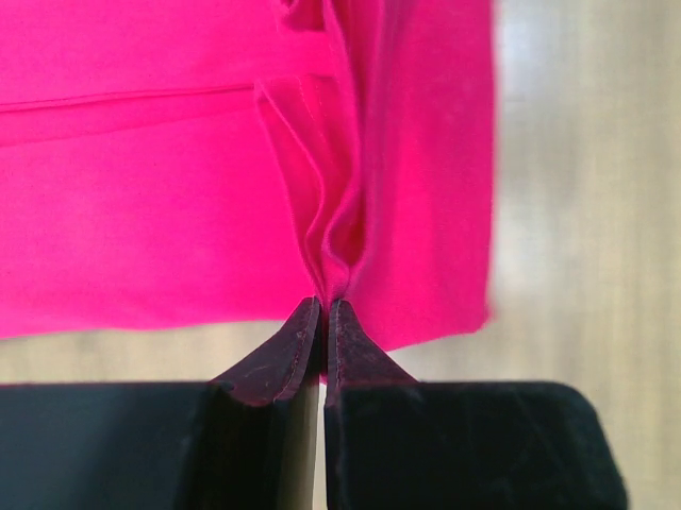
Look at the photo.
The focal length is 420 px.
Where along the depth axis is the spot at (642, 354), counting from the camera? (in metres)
Approximately 0.226 m.
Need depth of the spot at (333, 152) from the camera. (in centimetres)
Approximately 18.7 cm.
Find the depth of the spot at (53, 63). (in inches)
Approximately 8.3 in.
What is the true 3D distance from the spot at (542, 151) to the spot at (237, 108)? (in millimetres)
Approximately 156 mm.
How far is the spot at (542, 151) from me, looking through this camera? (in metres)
Approximately 0.213 m.
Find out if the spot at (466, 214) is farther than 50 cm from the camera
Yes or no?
No.
